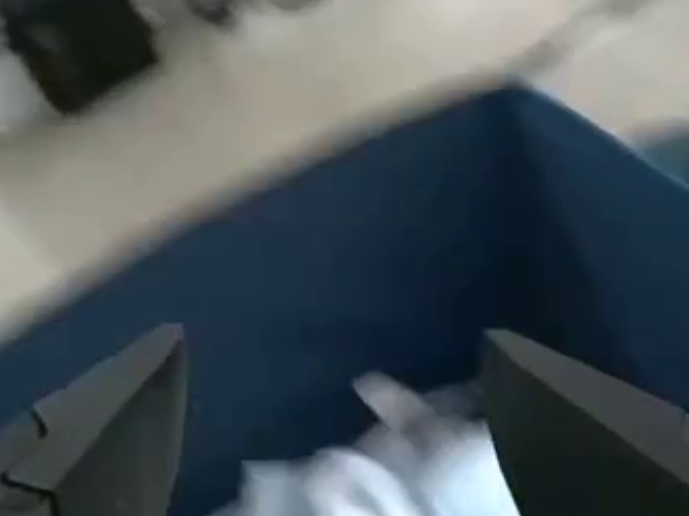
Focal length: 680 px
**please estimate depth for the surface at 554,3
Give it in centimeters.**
245.7

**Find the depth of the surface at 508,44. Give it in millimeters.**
2362

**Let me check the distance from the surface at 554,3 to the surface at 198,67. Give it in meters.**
1.360

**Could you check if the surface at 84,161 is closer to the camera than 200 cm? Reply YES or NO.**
NO

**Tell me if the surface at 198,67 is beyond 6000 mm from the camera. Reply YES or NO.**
NO

